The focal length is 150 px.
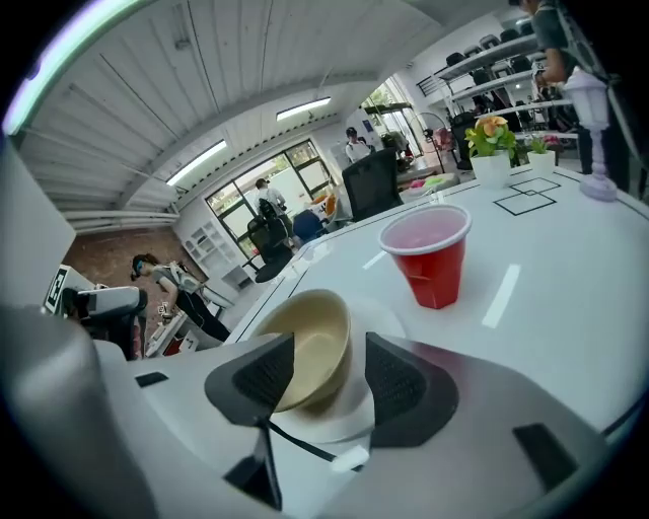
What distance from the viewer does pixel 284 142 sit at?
11.461ft

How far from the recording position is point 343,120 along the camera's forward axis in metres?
3.741

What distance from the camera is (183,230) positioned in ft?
9.794

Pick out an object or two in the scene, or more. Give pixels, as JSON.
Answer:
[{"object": "bowl", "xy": [310, 349]}, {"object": "plate", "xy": [355, 412]}, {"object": "cup", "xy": [431, 253]}]

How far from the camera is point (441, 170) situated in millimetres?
2473

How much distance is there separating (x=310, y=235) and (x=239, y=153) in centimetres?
309.2

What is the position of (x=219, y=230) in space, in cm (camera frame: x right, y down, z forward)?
(-258.9, -72.7, 331.7)

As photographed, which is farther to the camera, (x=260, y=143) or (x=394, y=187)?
(x=260, y=143)

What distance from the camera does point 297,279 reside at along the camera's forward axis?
0.352m

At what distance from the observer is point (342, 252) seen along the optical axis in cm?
34.3

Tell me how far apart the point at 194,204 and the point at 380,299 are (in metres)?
4.607

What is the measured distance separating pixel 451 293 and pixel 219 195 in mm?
4722

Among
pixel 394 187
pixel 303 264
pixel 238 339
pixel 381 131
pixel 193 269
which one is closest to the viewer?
pixel 238 339

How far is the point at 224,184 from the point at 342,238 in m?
4.433

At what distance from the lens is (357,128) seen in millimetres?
3857

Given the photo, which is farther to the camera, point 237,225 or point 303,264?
point 237,225

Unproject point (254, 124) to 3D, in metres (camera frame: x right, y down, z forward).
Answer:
(-1.400, -2.700, 2.287)

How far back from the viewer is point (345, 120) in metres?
3.730
